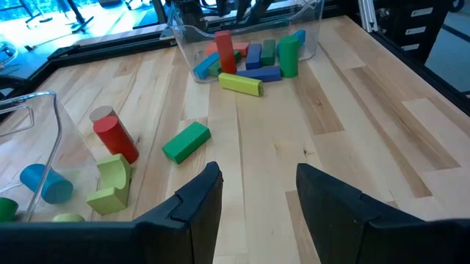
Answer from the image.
Q: Q: in the tool frame, how should the end effector translate to align with the blue cylinder at (56,193), in m? Use a full sentence.
A: 0.217 meters to the left and 0.099 meters down should do it.
Q: The dark green cylinder at (289,42), left of the hand or right of it? Tell me briefly.
A: My answer: right.
Q: Measure the sideways offset of the green block at (185,143) from the jaws. Report lengths in m. Tell me briefly.
A: Probably 0.077 meters to the left.
Q: Is the dark green cylinder at (289,42) still farther away than 0.12 meters along the line the tool tip is pointing? Answer yes or no.
A: yes
Q: How far is the red cylinder at (108,128) in front of your fingers, counting only the gripper's forward direction, in m? Tell me briefly.
A: Roughly 0.164 meters ahead of the tips.
Q: For pointing straight at the dark green cylinder at (289,42), is the needed shift up or down in the camera frame? Use a full sentence.
A: Go up to aim at the dark green cylinder at (289,42).
Q: What lateral offset separates the red cylinder at (108,128) from the gripper's fingertips, in m? Tell me briefly.
A: Estimate: 0.161 meters to the left.
